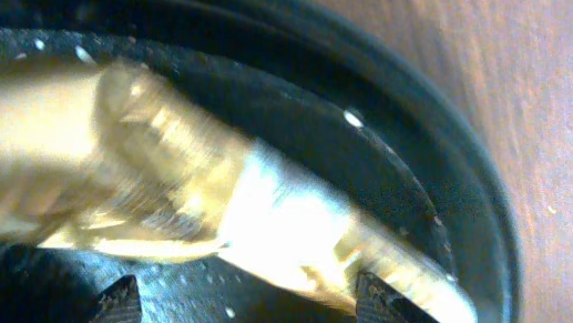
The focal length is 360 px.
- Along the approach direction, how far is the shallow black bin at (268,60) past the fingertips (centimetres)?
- 2.8 centimetres
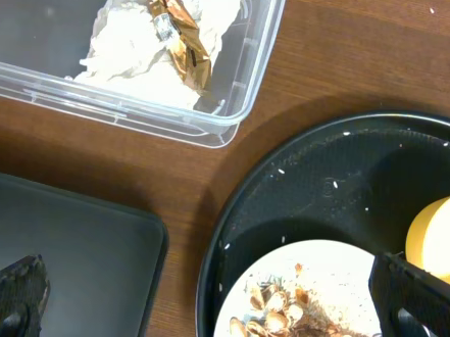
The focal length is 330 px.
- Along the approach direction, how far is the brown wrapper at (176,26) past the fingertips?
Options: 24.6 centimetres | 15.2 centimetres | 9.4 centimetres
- 24.6 centimetres
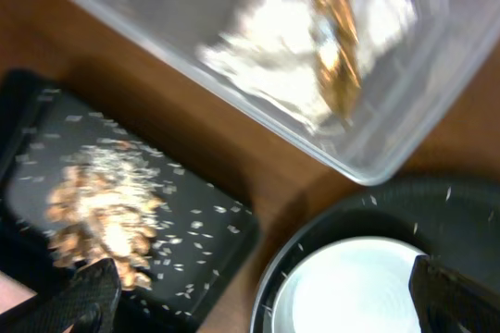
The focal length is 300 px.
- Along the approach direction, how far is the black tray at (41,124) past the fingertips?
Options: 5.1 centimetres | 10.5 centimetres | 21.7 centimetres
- 21.7 centimetres
